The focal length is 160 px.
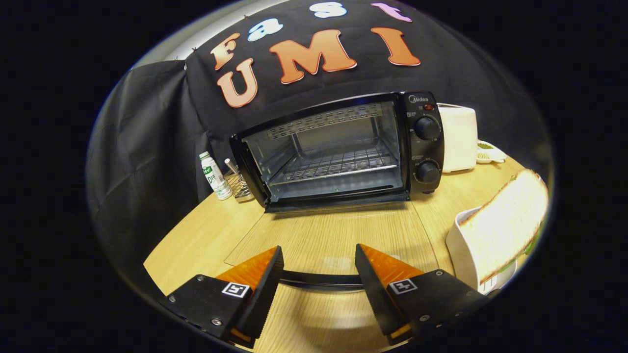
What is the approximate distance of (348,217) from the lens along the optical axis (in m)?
0.253

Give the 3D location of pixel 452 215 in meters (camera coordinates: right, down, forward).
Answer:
(0.202, 0.057, 0.176)

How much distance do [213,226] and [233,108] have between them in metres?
0.694

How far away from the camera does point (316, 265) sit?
186 mm

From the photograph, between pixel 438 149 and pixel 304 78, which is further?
pixel 304 78

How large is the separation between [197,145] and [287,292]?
1.009 meters

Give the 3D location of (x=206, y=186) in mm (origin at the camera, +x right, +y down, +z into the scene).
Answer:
(-697, 25, 825)

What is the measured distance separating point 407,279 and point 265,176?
10.73 inches

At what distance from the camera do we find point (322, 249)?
208mm

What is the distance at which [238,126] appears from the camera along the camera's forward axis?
733 millimetres

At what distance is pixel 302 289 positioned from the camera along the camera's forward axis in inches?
5.88

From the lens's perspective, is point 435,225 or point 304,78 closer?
point 435,225

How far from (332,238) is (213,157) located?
988 millimetres

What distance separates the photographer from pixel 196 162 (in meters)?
0.761

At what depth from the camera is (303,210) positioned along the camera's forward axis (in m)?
0.270

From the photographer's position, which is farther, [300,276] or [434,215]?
[434,215]

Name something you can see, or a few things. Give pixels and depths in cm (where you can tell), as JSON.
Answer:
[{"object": "small white bottle", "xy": [215, 175], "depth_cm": 42.5}, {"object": "small plate", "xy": [489, 152]}, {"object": "black toaster oven", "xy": [338, 147]}, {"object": "sandwich", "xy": [505, 225]}, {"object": "white container", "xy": [458, 250]}, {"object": "wooden table", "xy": [196, 240], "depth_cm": 29.6}]

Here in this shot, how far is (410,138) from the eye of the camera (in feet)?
0.572
